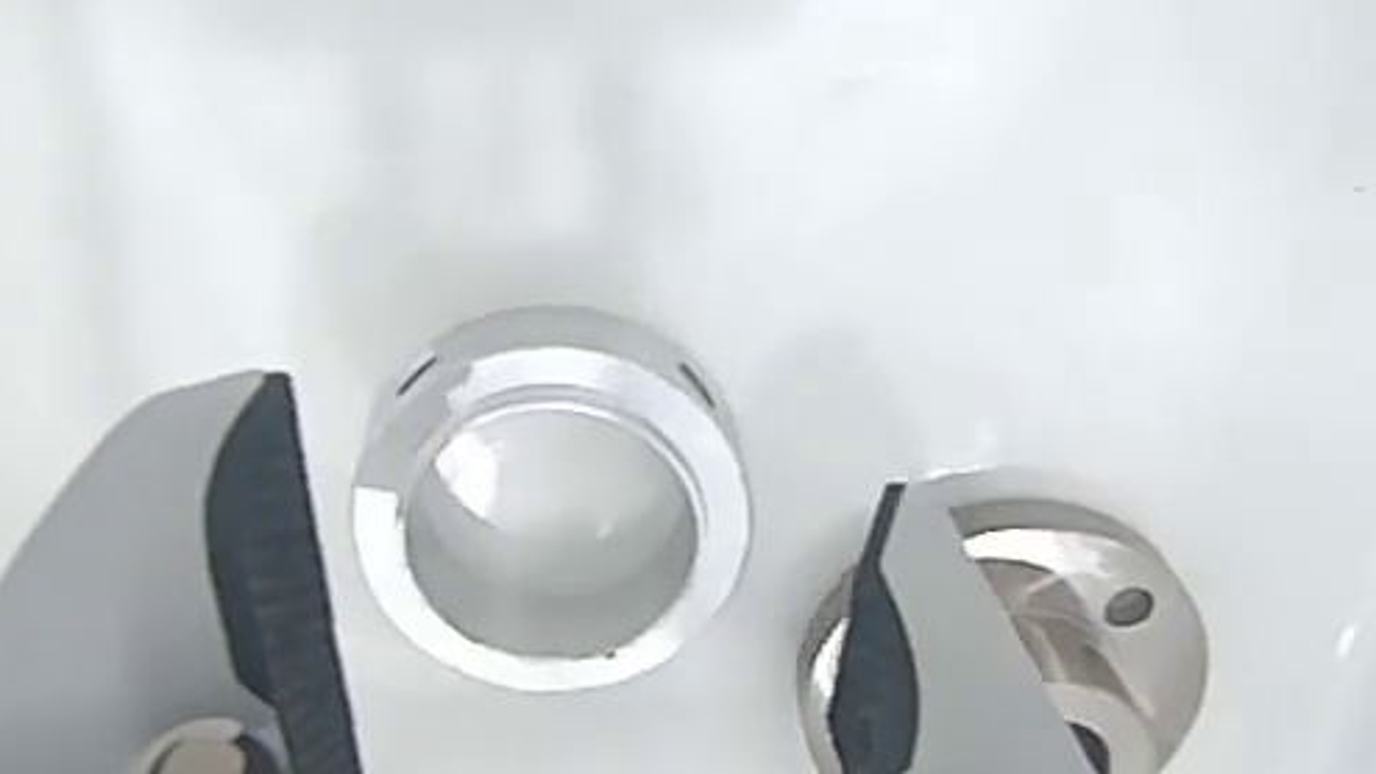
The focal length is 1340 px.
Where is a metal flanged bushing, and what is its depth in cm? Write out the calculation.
Location: (550, 480)
Edges: (355, 498), (747, 498)
Size in the image = 747 - 355 = 392 px
Actual size ~ 4.9 cm
Depth = focal length * actual size / size in the image = 1340 * 4.9 / 392 = 16.8 cm
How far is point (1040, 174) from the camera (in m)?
0.158
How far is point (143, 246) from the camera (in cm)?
16.2
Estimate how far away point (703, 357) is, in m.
0.169
